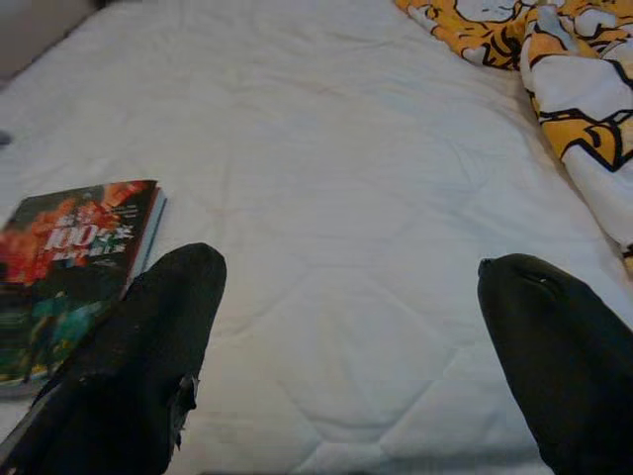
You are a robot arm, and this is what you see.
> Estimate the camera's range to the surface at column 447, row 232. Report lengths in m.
0.343 meters
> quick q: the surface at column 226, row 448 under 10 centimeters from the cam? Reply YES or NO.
NO
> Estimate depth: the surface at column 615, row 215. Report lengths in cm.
31.6 centimeters
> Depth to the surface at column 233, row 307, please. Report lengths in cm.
30.8 centimeters
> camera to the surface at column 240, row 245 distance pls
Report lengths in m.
0.350 meters
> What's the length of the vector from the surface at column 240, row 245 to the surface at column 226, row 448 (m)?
0.158 meters
